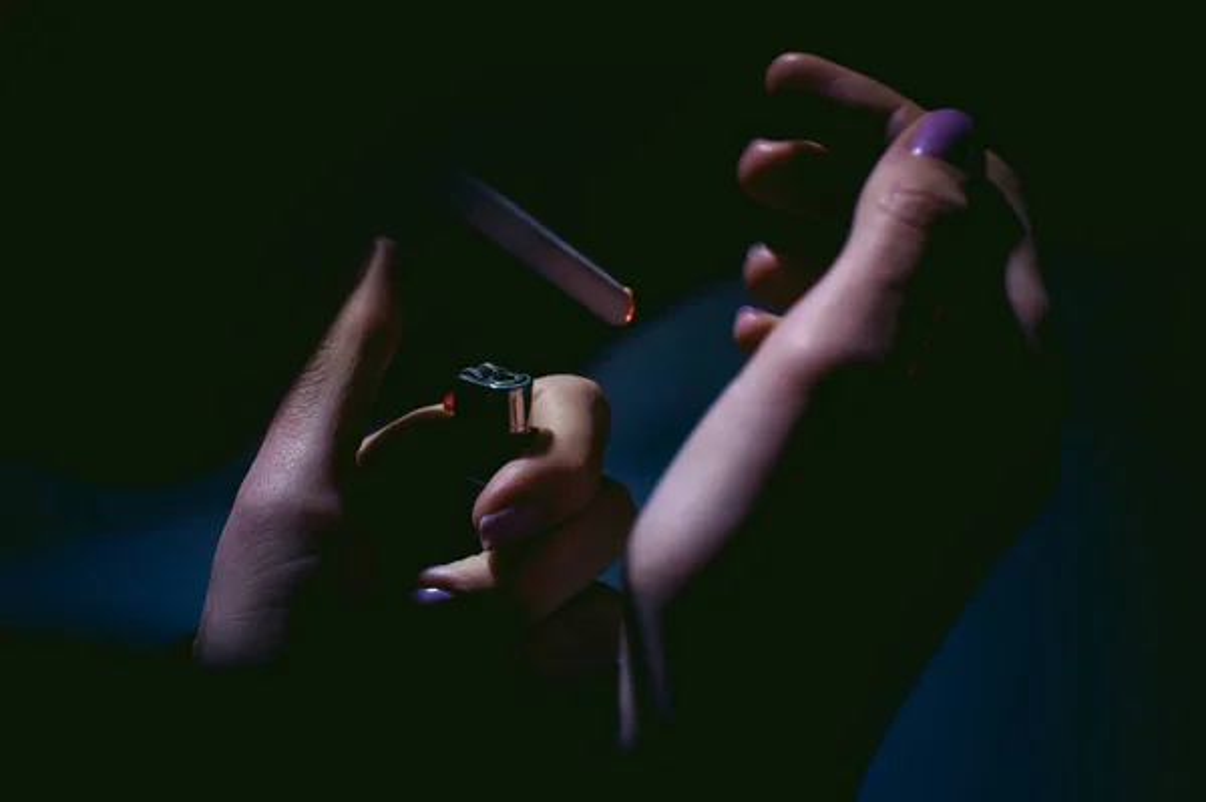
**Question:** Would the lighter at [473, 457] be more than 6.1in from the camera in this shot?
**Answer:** Yes

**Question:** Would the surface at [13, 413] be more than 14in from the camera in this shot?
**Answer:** No

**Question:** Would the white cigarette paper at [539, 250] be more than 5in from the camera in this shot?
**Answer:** Yes

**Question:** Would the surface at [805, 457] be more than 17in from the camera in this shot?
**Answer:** No

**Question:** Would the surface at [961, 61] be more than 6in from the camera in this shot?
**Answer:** Yes

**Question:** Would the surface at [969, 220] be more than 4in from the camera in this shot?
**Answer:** Yes

